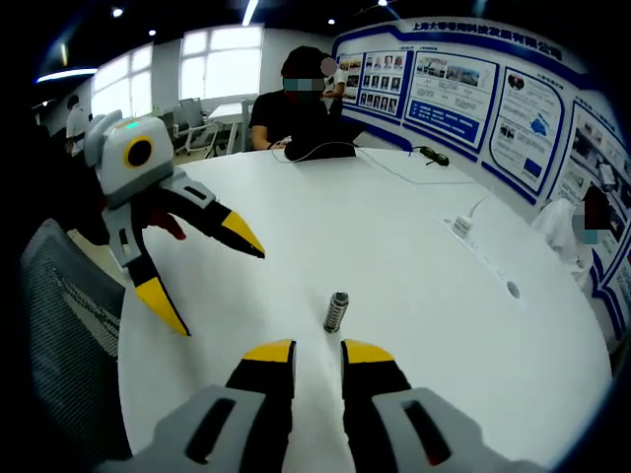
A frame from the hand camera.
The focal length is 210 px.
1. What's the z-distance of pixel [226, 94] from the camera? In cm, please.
310.2 centimetres
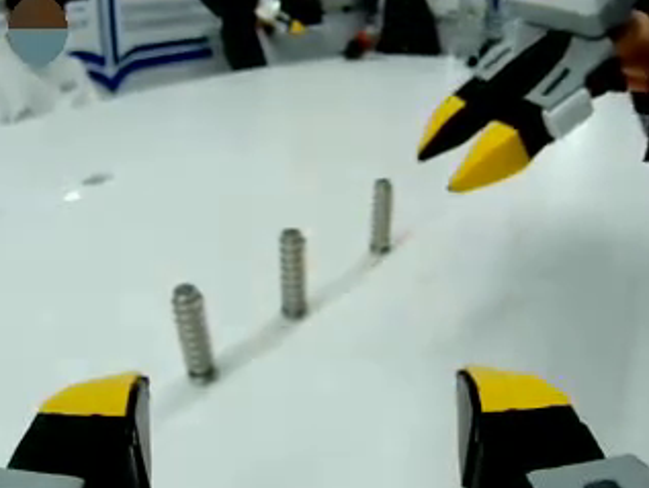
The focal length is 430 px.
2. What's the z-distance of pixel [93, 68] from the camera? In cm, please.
192.8 centimetres
